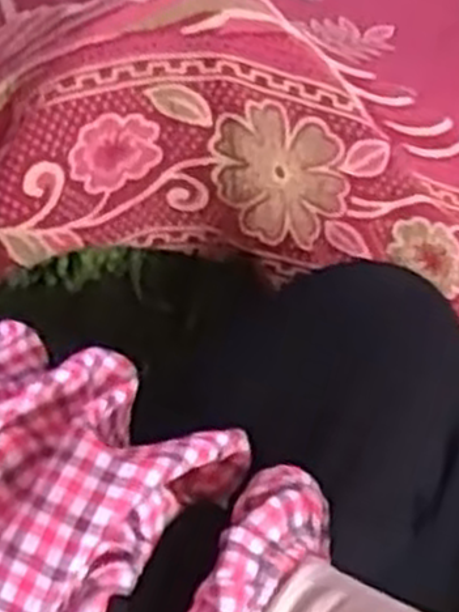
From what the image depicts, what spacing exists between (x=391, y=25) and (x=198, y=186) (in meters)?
0.266

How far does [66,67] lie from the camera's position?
0.573 m

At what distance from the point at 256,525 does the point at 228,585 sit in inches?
0.92

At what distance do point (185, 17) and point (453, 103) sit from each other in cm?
22.5

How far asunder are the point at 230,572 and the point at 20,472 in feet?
0.293

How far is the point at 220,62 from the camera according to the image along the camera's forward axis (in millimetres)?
595

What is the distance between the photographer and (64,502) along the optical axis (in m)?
0.350

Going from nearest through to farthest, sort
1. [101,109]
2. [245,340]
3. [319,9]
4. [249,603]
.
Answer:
[249,603] < [101,109] < [245,340] < [319,9]

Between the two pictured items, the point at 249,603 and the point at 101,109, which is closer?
the point at 249,603

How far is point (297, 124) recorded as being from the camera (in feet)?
2.014

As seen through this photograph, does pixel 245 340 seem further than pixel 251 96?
Yes

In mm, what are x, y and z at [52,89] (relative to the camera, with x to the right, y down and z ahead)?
(-97, -119, 567)

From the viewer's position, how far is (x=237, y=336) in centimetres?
66.5

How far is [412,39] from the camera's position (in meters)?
0.778

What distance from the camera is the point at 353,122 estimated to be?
0.622 metres

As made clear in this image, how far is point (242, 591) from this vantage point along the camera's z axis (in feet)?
1.108

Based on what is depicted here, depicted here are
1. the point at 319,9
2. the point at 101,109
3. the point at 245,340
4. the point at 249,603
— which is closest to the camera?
the point at 249,603

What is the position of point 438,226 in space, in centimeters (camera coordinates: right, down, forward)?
(13.1, -5.0, 64.1)

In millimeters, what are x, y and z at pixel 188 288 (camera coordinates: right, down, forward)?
(-25, -12, 662)

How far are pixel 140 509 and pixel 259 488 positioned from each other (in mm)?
41

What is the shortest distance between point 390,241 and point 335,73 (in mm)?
110

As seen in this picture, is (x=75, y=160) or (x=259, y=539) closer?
(x=259, y=539)

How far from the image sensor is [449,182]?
2.284 ft
